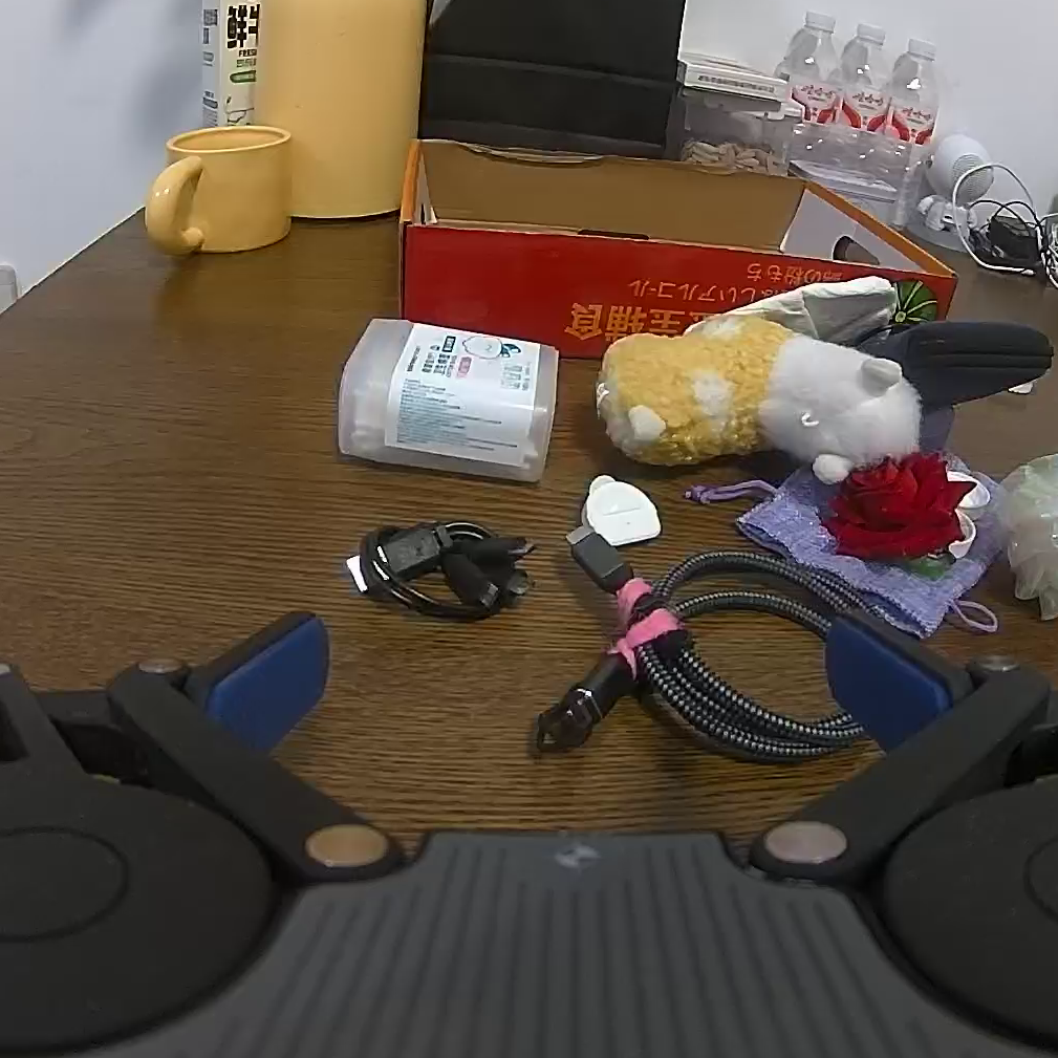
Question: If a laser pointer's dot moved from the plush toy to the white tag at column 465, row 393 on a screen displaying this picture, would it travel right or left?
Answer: left

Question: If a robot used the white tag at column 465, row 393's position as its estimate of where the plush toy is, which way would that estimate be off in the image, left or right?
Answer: left

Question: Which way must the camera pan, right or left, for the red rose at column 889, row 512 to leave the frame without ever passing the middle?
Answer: left

